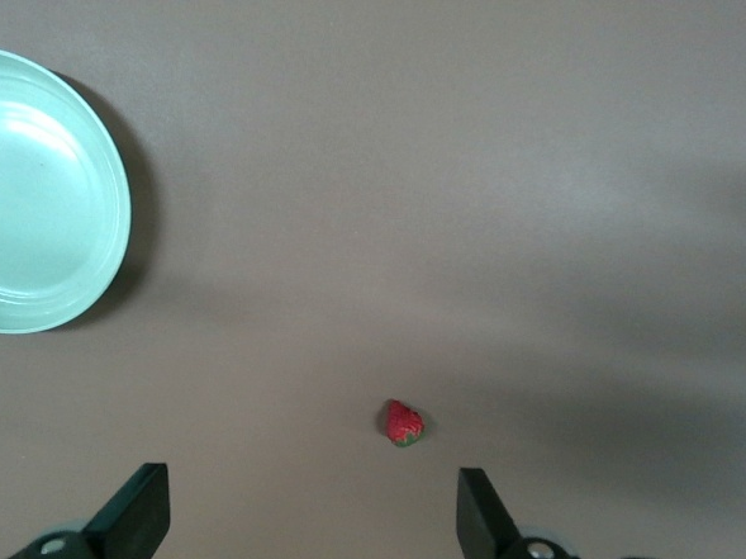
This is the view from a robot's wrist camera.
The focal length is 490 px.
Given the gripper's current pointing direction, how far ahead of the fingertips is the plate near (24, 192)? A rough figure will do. 8 in.
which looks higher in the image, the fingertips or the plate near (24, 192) The plate near (24, 192).
